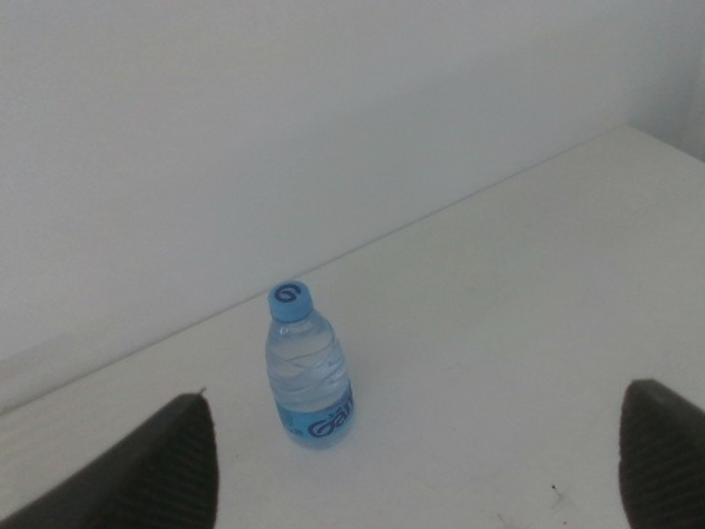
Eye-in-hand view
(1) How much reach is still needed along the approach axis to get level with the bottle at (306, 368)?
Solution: Roughly 347 mm ahead of the tips.
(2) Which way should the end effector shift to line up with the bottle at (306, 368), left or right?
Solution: Should be left.
